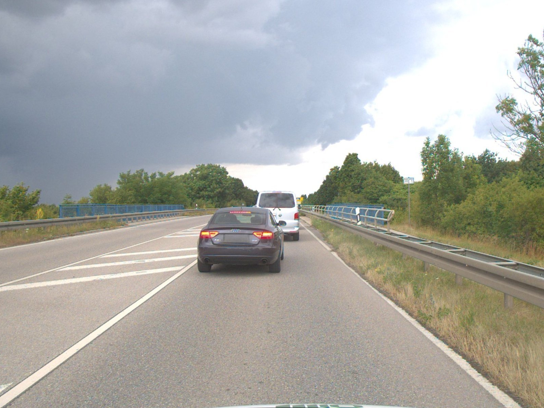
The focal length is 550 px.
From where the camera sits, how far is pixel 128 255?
616 inches

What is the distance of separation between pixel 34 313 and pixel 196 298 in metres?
2.38

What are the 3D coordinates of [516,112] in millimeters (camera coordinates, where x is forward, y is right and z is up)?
(16130, 7291, 2609)

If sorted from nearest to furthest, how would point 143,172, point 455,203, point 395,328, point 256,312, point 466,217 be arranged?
point 395,328 → point 256,312 → point 466,217 → point 455,203 → point 143,172

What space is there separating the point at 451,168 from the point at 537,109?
14233 mm

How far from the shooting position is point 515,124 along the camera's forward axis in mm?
16172

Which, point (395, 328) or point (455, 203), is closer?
point (395, 328)

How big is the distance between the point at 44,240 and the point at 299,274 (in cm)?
1358

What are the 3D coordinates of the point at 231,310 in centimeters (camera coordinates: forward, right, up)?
(773, -56, -143)

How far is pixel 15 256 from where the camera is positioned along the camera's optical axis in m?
15.6

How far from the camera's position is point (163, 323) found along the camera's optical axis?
7005 millimetres

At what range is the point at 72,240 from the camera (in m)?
21.9

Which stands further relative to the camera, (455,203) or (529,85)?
(455,203)

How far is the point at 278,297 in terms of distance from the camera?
8.71 m

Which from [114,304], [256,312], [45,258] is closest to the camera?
[256,312]

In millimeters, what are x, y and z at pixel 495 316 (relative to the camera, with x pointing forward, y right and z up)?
(6139, 2530, -1215)

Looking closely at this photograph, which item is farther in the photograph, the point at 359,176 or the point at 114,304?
the point at 359,176

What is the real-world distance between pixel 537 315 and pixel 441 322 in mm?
1305

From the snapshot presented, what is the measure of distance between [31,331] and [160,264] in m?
7.07

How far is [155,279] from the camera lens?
36.0ft

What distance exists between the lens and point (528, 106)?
47.2 ft

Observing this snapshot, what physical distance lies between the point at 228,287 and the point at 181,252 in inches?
285

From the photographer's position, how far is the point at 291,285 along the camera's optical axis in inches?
400
